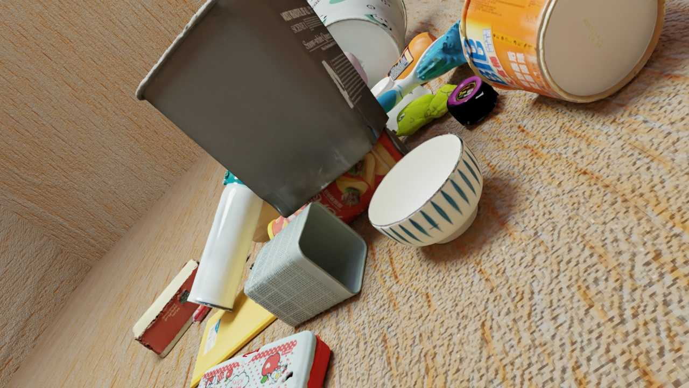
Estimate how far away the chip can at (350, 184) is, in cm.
65.4
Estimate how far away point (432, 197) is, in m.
0.444
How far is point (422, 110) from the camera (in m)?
0.688
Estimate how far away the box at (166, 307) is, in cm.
89.6
